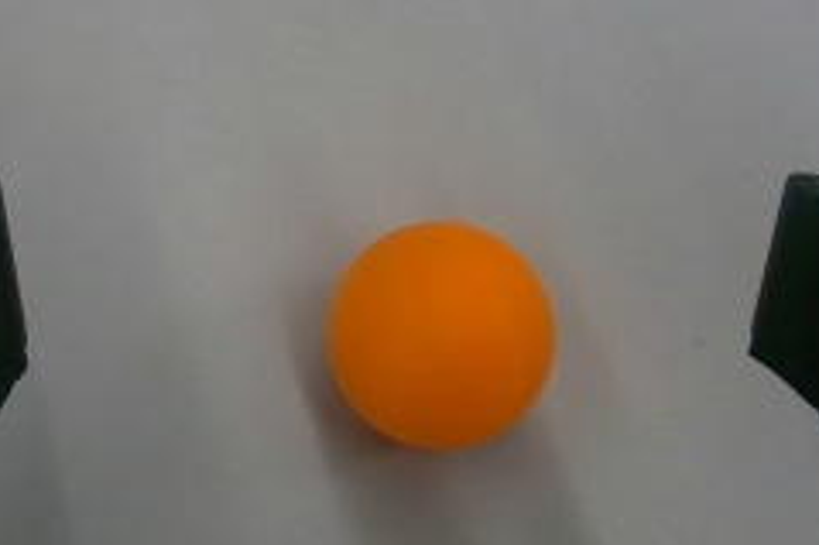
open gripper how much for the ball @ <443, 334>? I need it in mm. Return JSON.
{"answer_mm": 39}
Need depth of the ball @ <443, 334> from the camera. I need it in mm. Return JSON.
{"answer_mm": 122}
